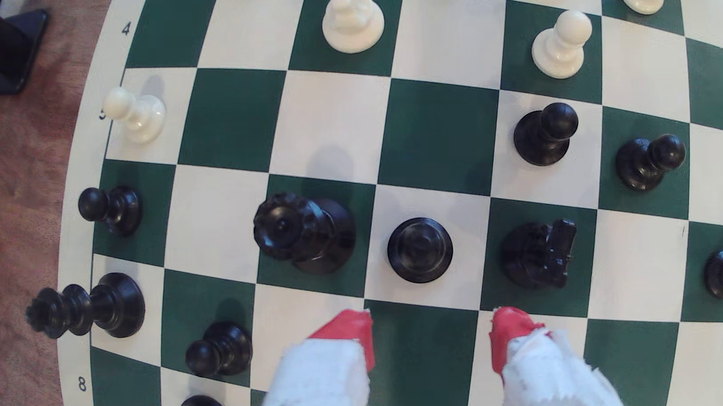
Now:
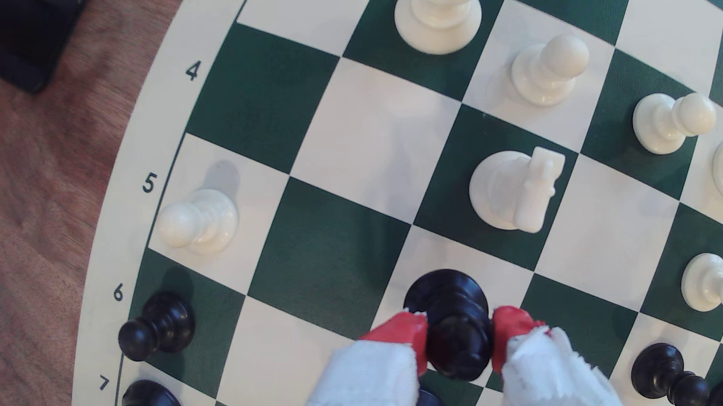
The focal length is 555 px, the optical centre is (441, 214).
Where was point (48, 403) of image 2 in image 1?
[41, 345]
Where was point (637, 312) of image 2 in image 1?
[499, 88]
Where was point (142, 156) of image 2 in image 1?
[95, 96]
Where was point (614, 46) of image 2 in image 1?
out of view
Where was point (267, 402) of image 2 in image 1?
[203, 252]
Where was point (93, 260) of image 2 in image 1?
[67, 189]
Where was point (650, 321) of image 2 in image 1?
[515, 94]
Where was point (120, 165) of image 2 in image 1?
[82, 110]
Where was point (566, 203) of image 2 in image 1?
[404, 20]
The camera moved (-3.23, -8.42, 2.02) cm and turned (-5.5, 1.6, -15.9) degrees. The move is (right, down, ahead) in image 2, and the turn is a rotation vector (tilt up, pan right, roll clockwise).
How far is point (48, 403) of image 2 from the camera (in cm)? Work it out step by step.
In image 1: (41, 345)
Lens distortion: too large to triangulate
Estimated depth ≈ 14.6 cm
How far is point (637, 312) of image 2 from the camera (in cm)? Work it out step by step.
In image 1: (499, 88)
Lens distortion: too large to triangulate
Estimated depth ≈ 15.9 cm
